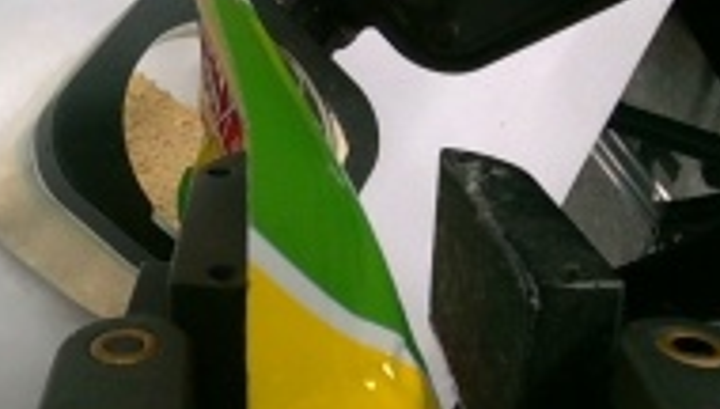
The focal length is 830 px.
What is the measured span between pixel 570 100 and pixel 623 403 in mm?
344

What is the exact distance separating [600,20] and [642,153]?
113.1cm

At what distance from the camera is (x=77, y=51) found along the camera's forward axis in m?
0.259

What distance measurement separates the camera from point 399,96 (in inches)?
13.40

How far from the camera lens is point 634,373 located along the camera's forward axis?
0.250ft

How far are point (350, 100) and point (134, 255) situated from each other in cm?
7.2

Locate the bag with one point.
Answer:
(305, 248)

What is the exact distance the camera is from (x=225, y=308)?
0.081m

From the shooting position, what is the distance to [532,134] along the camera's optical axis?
387 millimetres

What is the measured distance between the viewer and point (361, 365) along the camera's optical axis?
0.259ft

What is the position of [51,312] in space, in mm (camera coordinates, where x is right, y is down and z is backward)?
(-94, 33, -241)

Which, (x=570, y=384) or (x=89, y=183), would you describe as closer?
(x=570, y=384)

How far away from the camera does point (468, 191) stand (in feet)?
0.327

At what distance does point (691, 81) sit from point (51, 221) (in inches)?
60.31

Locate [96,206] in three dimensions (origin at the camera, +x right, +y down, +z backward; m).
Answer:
(-0.057, 0.000, -0.172)

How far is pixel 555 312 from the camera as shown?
8.0 cm

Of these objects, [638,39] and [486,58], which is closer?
[486,58]

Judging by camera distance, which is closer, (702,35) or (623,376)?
(623,376)
